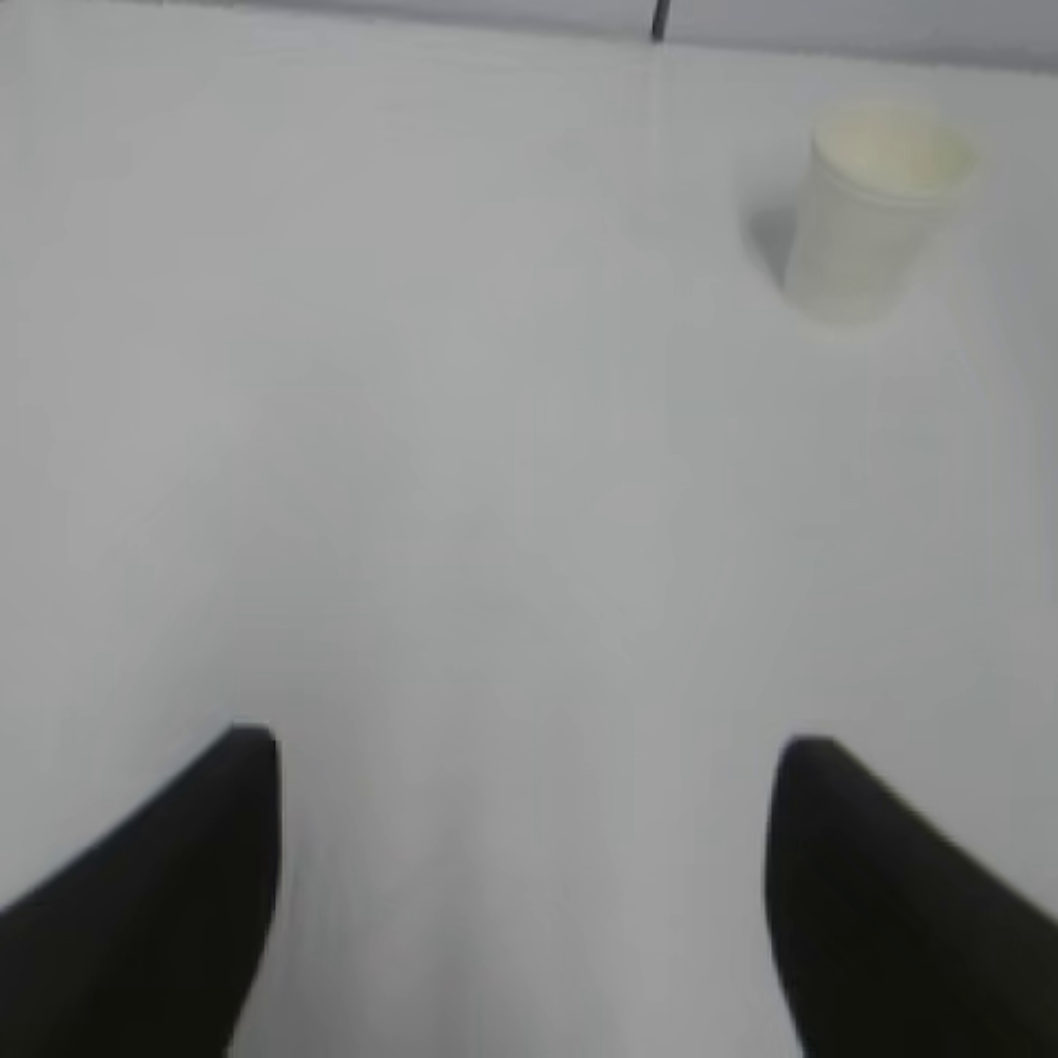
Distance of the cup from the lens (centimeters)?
49.4
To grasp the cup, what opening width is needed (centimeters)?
5.9
